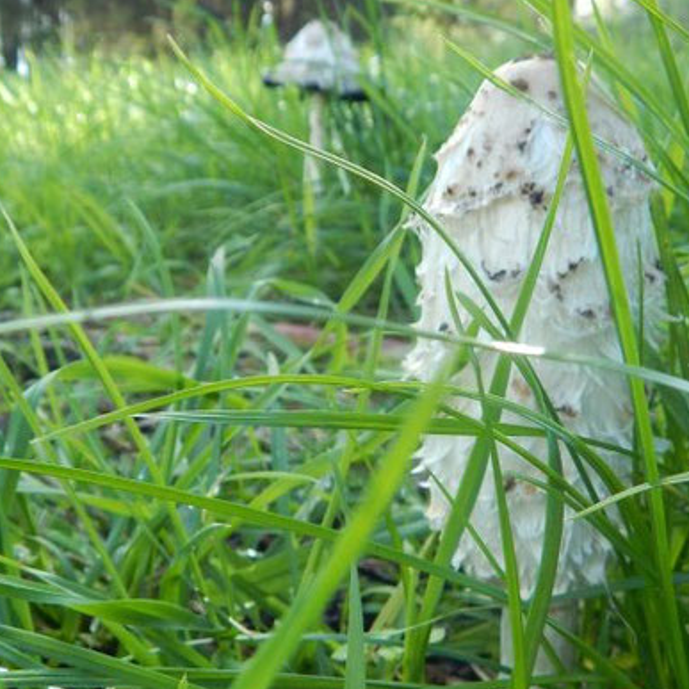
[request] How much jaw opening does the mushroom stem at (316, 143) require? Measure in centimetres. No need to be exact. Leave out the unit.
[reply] 1
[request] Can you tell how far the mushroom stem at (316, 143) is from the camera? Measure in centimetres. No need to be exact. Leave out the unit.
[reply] 91
